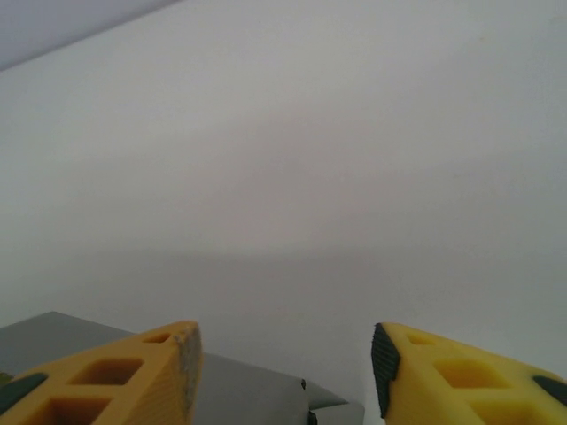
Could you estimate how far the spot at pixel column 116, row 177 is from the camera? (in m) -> 0.369 m.
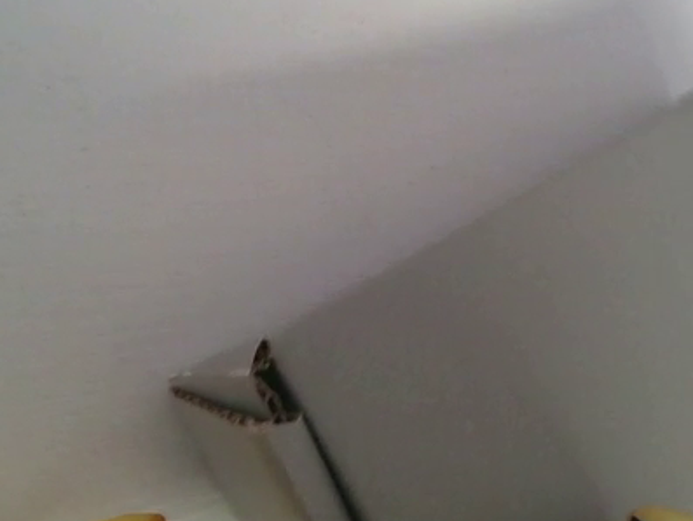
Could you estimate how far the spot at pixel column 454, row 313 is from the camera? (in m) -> 0.102 m.
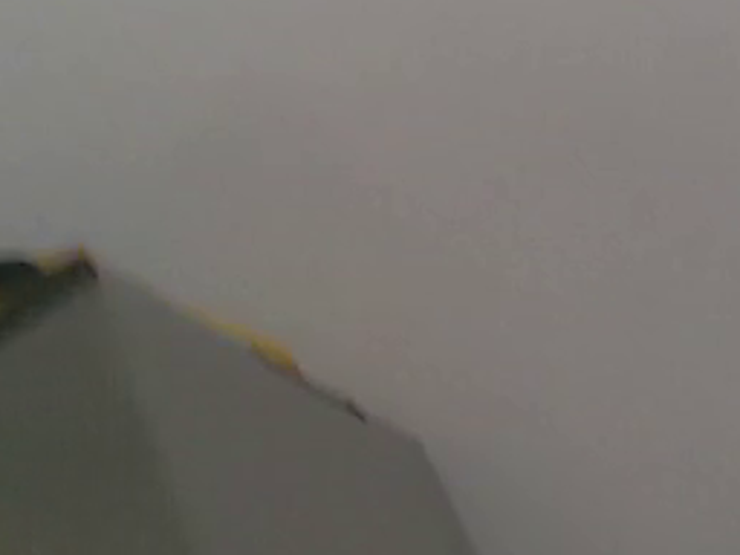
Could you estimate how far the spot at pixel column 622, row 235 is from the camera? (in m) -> 0.204 m.
